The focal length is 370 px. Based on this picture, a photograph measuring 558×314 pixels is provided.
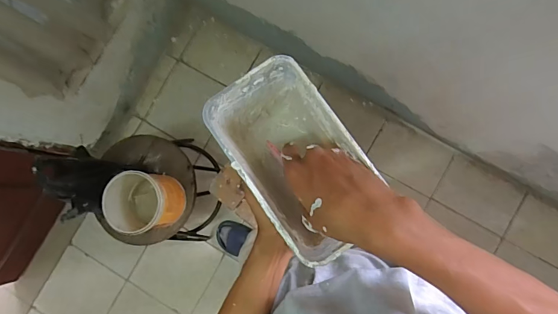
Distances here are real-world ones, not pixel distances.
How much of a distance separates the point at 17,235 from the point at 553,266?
2.04 meters

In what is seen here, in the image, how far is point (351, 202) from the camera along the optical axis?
30.6 centimetres

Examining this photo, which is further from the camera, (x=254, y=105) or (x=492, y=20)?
(x=492, y=20)

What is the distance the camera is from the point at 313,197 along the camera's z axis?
32.6 centimetres

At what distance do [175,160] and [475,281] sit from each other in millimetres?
960

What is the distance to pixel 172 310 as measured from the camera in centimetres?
154.6

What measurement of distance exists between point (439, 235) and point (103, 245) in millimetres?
1548

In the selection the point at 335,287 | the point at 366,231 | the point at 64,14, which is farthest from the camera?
the point at 64,14

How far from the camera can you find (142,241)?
1.11 m

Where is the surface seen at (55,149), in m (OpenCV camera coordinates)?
(-0.811, -0.028, 1.381)

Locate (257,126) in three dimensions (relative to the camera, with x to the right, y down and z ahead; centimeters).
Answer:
(-2.9, -4.1, 49.8)

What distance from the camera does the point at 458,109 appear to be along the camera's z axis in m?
1.12

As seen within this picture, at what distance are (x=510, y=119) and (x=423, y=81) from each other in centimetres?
25.6

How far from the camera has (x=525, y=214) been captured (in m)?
1.38

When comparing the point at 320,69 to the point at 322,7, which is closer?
the point at 322,7

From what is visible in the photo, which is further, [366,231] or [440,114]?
[440,114]

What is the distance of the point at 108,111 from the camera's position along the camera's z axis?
1.55m

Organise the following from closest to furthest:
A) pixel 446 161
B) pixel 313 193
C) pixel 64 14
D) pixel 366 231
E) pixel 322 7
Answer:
1. pixel 366 231
2. pixel 313 193
3. pixel 322 7
4. pixel 64 14
5. pixel 446 161

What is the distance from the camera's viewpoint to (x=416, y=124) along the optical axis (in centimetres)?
143.6

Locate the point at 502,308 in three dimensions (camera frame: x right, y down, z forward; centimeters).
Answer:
(17.0, 11.5, 27.3)

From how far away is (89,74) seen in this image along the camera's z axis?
1375mm

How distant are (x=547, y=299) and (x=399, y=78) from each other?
969 mm

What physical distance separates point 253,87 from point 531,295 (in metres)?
0.31
